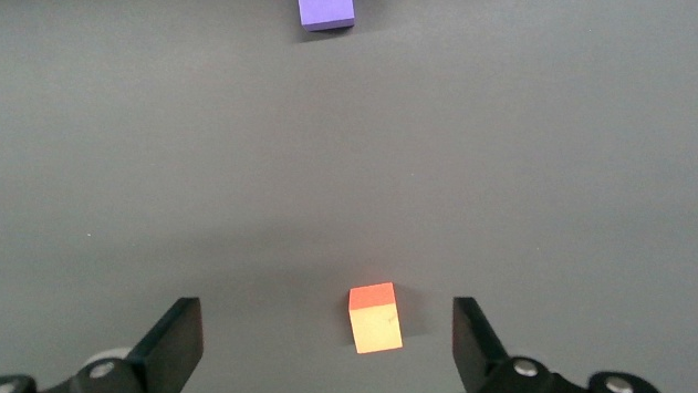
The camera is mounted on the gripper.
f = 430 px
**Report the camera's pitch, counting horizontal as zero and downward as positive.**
Around 75 degrees.

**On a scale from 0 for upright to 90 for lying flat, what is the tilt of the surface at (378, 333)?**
Around 89 degrees.

